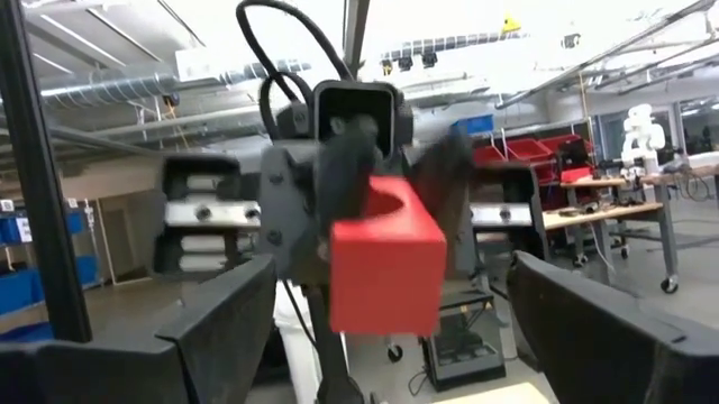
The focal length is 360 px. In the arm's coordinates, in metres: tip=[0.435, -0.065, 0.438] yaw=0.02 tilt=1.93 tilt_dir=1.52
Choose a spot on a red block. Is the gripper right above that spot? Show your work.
Red block: pixel (385, 256)
Spot straight below the gripper: (396, 264)
Gap right in the picture ~ -0.003 m
Gap up in the picture ~ -0.014 m, ignoring height (the point only appears above the landing spot because of the viewpoint)
Picture right, in the arm's axes = (cos(yaw), sin(yaw)) = (cos(0.02), sin(0.02)) = (1.000, 0.020)
Picture up, in the arm's axes = (-sin(yaw), cos(yaw)) = (-0.020, 1.000)
Move = gap right * picture right + gap up * picture up = -0.003 * (1.000, 0.020) + (-0.014) * (-0.020, 1.000) = (-0.003, -0.014) m
Goal = tip + move = (0.435, -0.065) + (-0.003, -0.014) = (0.432, -0.079) m
Distance to move = sqrt((-0.003)**2 + (-0.014)**2) = 0.014 m
Lined up (within 0.02 m)? 0.014 < 0.02, so yes
